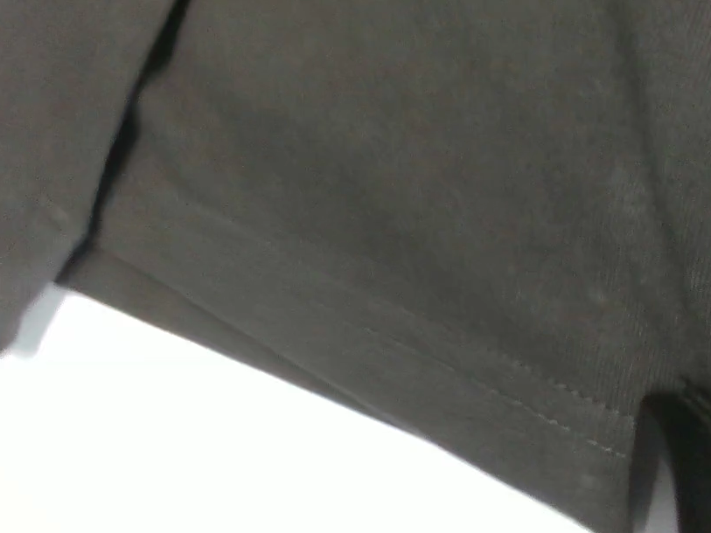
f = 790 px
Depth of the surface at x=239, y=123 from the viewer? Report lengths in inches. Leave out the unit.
8
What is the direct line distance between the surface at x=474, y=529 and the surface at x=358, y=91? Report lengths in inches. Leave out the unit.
5
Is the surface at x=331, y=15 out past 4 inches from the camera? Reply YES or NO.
YES
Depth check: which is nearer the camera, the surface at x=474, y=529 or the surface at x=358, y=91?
surface at x=358, y=91
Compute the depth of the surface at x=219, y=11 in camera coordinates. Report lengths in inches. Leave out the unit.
8
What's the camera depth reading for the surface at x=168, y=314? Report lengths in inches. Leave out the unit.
9
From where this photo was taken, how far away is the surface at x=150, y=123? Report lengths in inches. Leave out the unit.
8
